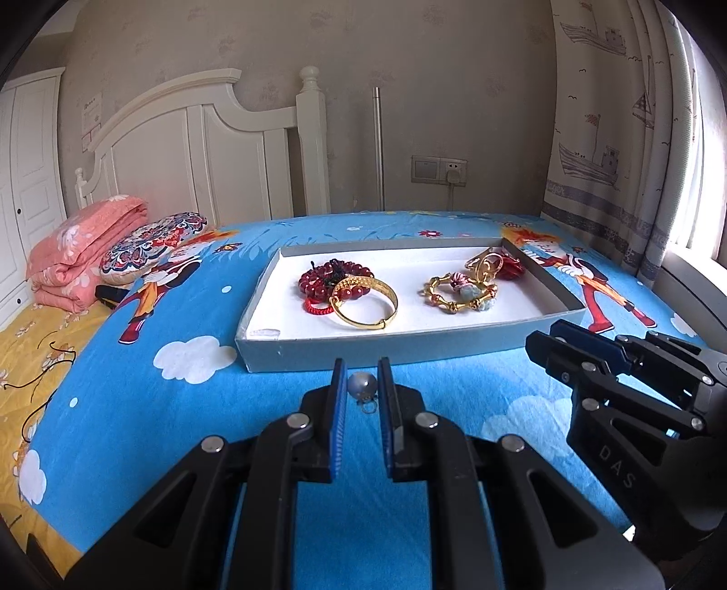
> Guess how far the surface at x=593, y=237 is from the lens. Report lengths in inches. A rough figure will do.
It's 19 in away.
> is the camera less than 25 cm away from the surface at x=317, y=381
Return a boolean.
true
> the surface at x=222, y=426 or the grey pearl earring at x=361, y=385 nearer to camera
The grey pearl earring at x=361, y=385, it seems.
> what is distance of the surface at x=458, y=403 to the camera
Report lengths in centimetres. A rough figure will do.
Its depth is about 17 cm.
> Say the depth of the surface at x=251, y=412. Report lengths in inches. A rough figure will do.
Estimated at 7 in.
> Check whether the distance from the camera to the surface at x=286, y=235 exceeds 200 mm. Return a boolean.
true
